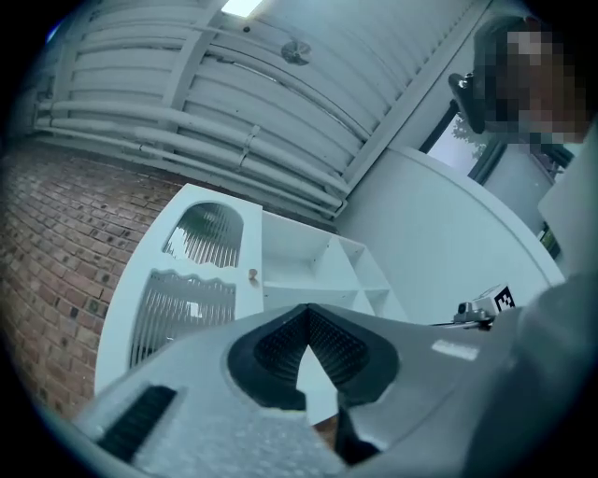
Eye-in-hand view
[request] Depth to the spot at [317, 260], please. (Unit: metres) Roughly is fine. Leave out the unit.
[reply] 0.79
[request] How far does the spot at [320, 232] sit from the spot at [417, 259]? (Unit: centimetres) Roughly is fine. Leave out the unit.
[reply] 74
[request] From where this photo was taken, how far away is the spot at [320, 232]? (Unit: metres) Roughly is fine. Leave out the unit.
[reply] 0.70
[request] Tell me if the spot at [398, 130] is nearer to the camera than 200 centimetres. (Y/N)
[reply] Y.
